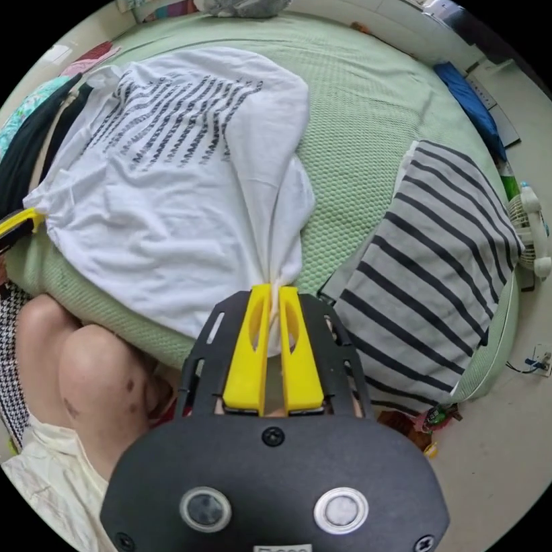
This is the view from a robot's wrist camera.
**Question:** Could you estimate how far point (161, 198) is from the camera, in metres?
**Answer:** 0.178 metres

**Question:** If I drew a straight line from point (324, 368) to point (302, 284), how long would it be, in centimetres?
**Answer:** 11.9 centimetres

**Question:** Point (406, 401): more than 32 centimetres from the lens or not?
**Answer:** no

